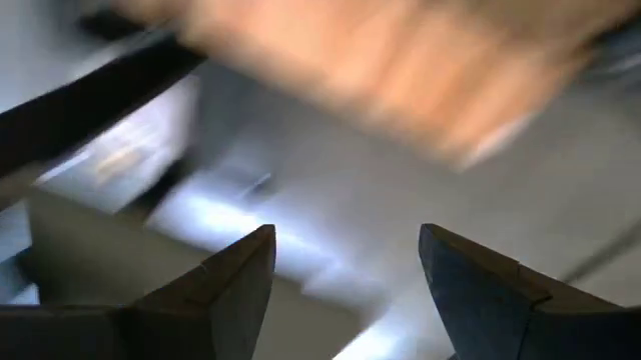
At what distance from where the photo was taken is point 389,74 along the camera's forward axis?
31.0cm

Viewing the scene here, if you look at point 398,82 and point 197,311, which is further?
point 398,82

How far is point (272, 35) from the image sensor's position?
0.294m

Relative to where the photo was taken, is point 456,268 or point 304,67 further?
point 304,67

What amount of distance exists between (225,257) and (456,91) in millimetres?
300

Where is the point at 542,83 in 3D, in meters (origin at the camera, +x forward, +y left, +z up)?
(0.297, -0.203, 0.092)

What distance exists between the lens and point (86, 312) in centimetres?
3.4

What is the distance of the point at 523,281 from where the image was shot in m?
0.066

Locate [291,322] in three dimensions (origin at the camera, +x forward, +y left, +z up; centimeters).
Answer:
(36.5, 3.5, -15.8)

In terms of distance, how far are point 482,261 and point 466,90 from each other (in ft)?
0.909

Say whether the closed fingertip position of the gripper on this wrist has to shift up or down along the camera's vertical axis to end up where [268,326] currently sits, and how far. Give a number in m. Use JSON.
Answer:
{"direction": "down", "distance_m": 0.148}

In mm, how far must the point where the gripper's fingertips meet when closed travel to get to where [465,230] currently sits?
402

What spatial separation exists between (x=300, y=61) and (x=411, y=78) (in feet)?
0.351

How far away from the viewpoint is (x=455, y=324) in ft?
0.277

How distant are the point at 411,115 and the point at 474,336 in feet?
0.934

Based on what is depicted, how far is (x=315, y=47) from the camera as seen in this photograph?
0.981 feet

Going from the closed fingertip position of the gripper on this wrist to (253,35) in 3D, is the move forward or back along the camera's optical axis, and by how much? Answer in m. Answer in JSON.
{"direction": "forward", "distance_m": 0.186}

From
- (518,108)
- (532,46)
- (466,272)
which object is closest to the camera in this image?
(466,272)

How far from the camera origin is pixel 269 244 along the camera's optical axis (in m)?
0.092

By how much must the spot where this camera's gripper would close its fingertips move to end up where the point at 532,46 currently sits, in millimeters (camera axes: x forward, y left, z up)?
(166, -170, 136)

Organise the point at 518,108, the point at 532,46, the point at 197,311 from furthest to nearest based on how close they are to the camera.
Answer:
the point at 518,108
the point at 532,46
the point at 197,311

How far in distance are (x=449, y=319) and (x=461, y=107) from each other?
0.920 feet

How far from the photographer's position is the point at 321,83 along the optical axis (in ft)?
1.048

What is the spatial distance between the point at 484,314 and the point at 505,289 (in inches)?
0.43

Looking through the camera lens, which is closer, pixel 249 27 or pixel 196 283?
pixel 196 283

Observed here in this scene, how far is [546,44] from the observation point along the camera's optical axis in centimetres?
27.4

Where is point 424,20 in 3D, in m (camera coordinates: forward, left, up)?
(0.278, -0.088, 0.140)
